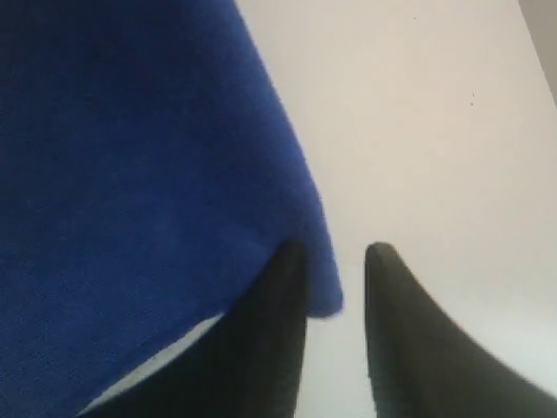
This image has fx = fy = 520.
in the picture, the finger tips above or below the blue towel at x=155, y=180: below
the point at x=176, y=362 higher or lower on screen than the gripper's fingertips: lower
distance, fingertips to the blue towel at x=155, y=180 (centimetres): 8.2
